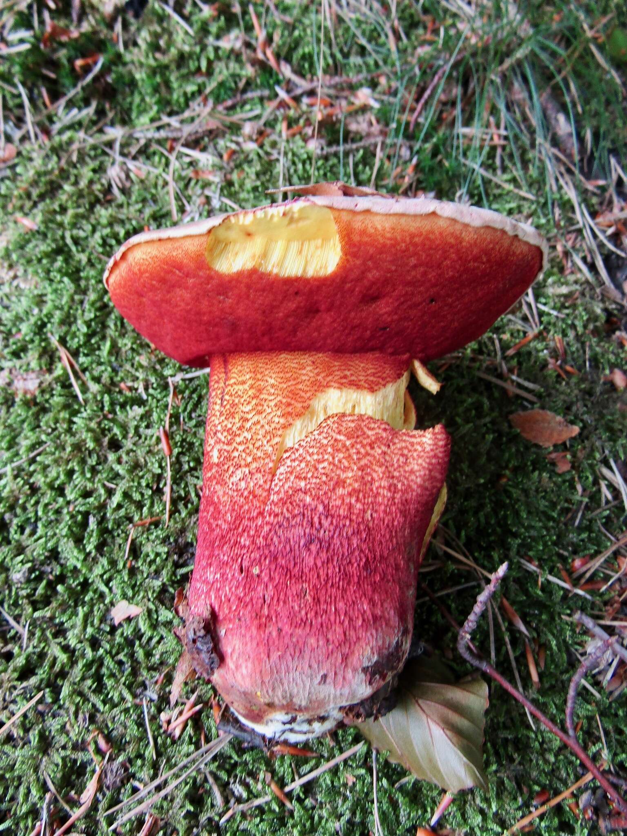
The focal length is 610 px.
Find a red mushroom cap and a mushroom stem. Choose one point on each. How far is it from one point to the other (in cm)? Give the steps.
Red mushroom cap: at (325, 279), depth ≈ 14.0 cm
Mushroom stem: at (310, 532), depth ≈ 15.0 cm
Gap across the image ≈ 6.0 cm
Depth gap = 15.0 − 14.0 = 1.0 cm
Distance = √(gap across the image² + depth gap²) = √(6.0² + 1.0²) = 6.1 cm
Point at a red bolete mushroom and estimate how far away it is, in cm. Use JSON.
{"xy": [318, 426], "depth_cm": 16.0}
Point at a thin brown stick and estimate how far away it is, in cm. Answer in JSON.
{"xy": [293, 784], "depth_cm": 18.5}
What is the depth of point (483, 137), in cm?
25.0
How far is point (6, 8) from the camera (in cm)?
23.9
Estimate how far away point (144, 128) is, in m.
0.247
